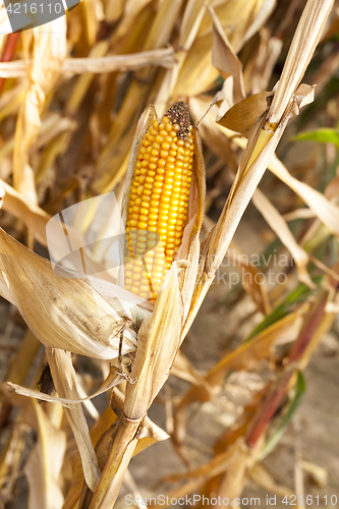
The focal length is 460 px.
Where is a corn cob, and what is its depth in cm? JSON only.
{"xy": [159, 202], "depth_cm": 32.1}
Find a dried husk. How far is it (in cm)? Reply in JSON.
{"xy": [74, 411], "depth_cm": 34.6}
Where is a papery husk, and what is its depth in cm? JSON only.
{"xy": [155, 347], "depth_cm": 30.4}
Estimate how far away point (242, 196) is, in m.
0.313
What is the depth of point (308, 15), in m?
0.292
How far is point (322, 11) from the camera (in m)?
0.291
